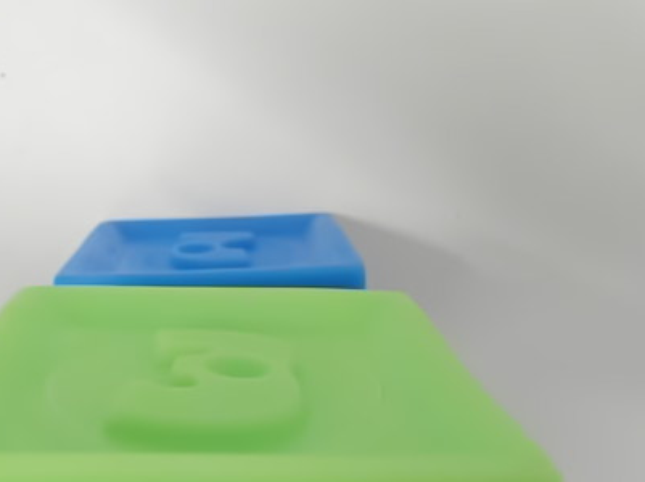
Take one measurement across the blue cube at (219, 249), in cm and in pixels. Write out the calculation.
Physical span ≈ 5.5 cm
Edges: (81, 247), (356, 251)
Span in pixels = √((356 - 81)² + (251 - 247)²) = 275 px
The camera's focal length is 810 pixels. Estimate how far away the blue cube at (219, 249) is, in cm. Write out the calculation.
Depth = focal length · physical span / span in pixels = 810 · 5.5 / 275 = 16.2 cm
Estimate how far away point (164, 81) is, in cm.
17.9
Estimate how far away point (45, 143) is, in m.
0.183
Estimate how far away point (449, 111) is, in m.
0.180
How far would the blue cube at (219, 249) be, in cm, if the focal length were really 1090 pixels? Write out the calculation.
Depth = focal length · physical span / span in pixels = 1090 · 5.5 / 275 = 21.8 cm
